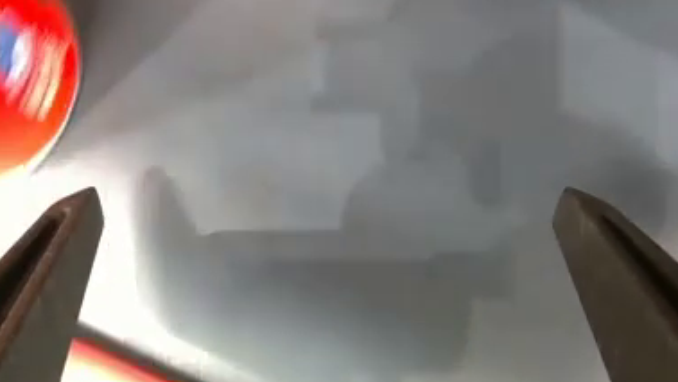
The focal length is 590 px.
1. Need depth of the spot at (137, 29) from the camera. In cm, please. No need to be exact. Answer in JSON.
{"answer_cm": 15}
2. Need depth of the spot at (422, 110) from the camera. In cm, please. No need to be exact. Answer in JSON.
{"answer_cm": 16}
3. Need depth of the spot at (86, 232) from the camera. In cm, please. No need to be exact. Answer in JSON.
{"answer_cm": 11}
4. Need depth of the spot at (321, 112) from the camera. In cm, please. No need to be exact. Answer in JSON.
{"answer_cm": 16}
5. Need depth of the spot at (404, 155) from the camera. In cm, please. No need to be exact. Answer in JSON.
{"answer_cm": 16}
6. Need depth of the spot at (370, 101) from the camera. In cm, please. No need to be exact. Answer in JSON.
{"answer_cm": 16}
